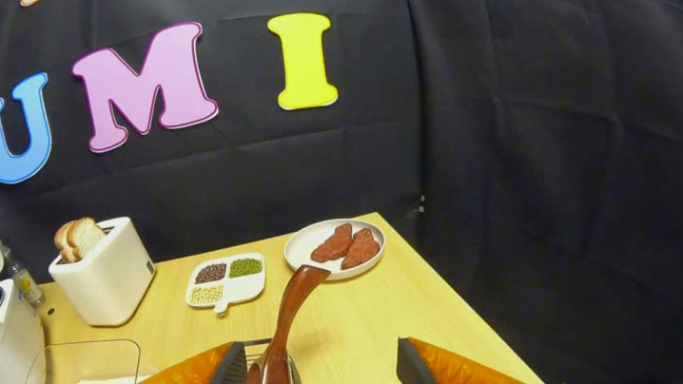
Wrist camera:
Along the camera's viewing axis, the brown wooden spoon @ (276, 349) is 25.6 cm out.
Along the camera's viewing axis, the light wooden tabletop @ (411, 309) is 40.6 cm out.
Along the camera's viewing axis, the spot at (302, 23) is 67.7 cm out.
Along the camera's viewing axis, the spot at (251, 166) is 74.5 cm out.
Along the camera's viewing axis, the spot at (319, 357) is 34.0 cm out.
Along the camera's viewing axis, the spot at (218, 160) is 71.1 cm out.
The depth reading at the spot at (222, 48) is 63.0 cm.
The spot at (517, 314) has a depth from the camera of 68.8 cm.
